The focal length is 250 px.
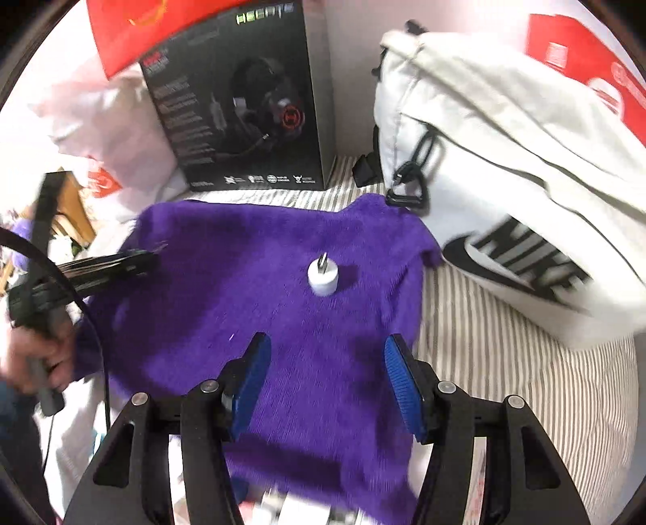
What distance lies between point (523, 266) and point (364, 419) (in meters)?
0.156

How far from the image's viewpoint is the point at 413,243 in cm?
18.2

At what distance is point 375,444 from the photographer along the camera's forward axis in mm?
118

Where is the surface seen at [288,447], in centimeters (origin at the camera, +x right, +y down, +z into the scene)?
(-2.8, 12.0, 14.1)

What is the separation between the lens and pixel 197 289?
0.726 feet

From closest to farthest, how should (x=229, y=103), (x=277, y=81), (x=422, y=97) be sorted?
(x=422, y=97), (x=277, y=81), (x=229, y=103)

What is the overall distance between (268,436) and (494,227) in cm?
21.5

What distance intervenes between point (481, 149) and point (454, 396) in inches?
5.91

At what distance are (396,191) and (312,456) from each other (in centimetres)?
20.1

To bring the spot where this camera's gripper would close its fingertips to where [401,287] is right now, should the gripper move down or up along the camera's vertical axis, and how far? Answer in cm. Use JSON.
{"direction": "up", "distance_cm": 2.7}

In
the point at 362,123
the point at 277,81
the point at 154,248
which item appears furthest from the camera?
the point at 362,123

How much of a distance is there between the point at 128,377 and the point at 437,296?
306 millimetres

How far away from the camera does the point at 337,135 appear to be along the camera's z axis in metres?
0.313

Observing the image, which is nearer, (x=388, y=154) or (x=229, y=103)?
(x=388, y=154)

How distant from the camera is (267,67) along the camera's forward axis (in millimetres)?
168

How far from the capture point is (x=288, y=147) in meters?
0.247

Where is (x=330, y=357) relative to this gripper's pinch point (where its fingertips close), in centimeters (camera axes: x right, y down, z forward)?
(0.0, 2.5, 4.7)

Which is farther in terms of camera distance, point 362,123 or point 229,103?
point 362,123

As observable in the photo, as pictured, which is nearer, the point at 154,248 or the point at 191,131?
the point at 191,131

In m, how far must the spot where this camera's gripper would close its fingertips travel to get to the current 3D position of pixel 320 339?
0.057

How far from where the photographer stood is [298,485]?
0.118m

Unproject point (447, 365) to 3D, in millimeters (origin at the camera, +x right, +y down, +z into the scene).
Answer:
(93, 71, 167)

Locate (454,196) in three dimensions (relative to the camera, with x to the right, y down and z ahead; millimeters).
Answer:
(88, -54, 150)

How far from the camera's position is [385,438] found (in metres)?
0.116

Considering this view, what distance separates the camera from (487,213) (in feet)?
0.453

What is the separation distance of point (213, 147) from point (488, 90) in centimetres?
29.4

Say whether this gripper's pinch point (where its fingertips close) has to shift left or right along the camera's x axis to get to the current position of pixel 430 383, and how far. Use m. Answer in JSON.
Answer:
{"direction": "right", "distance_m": 0.035}
